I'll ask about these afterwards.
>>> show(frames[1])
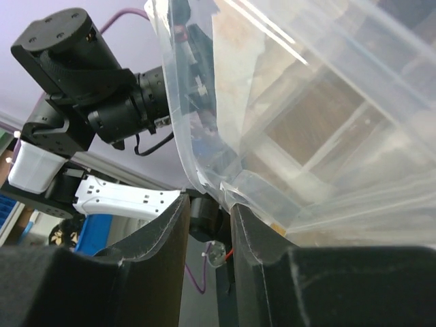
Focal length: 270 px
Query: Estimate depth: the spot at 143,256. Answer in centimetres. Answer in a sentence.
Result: The depth is 6.8 centimetres.
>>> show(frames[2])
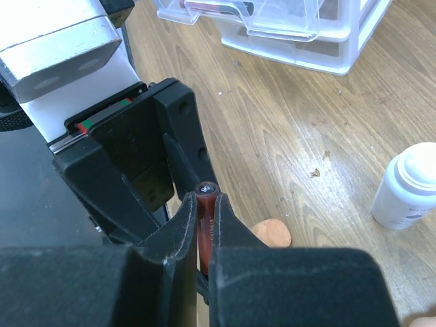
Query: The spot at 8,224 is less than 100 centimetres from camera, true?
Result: Yes.
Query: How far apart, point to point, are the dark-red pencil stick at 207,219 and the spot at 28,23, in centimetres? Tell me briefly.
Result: 10.3 centimetres or so.
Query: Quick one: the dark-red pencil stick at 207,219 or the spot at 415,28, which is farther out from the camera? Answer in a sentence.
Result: It's the spot at 415,28.
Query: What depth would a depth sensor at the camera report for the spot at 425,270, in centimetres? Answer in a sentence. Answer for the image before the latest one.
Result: Its depth is about 3.2 centimetres.
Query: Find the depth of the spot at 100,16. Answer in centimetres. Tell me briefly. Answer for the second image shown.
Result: 9.5 centimetres or so.
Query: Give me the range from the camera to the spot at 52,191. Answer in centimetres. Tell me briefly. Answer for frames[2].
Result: Estimated at 53.8 centimetres.
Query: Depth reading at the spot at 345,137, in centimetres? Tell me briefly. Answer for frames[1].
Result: Depth: 13.6 centimetres.
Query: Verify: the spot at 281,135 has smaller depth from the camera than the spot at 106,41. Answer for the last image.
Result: No.
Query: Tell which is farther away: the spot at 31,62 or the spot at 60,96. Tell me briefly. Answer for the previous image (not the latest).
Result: Looks like the spot at 60,96.
